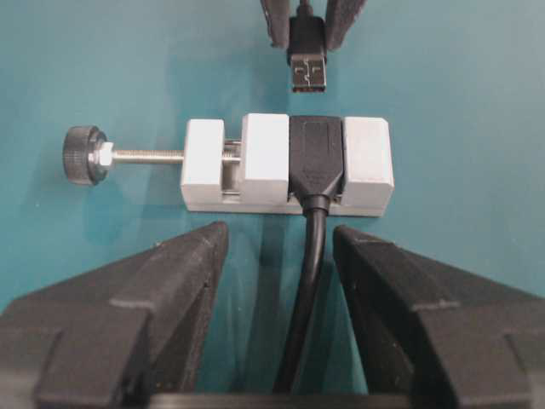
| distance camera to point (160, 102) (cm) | 19.7 |
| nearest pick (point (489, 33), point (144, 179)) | point (144, 179) |
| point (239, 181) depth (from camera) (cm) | 15.7 |
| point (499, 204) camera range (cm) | 17.6 |
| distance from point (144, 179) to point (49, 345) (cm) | 11.4 |
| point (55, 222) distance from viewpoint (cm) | 17.4 |
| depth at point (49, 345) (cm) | 7.1 |
